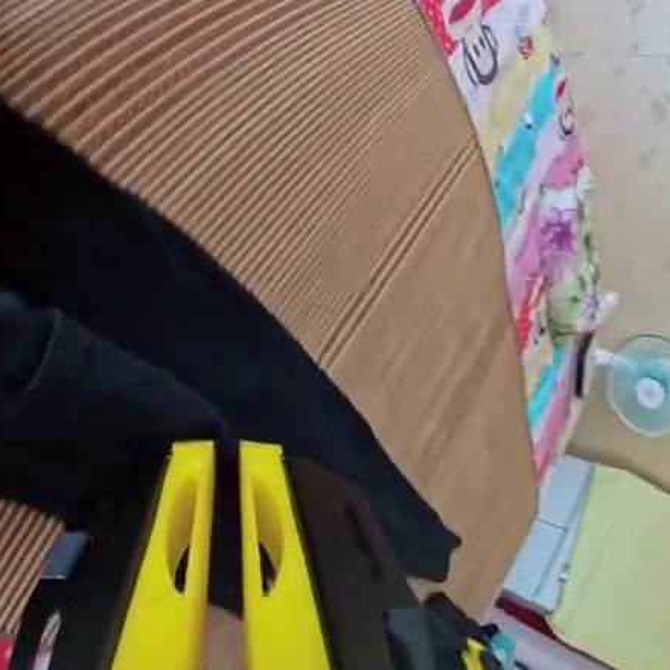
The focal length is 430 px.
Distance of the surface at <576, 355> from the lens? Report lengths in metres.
Looks like 1.499 meters.

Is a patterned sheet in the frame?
yes

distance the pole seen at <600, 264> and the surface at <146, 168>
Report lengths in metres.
The camera can't see the pole from here.

